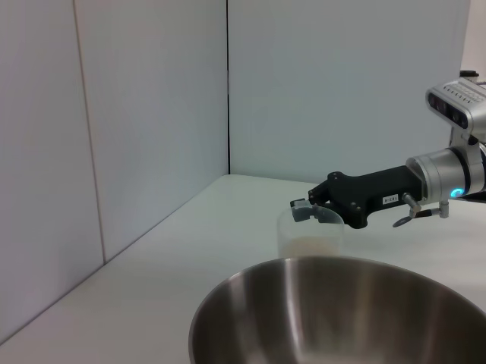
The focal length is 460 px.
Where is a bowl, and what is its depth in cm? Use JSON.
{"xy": [314, 310], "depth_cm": 40.9}
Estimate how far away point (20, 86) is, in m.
0.431
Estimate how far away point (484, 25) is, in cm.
207.8
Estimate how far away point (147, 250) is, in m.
0.628
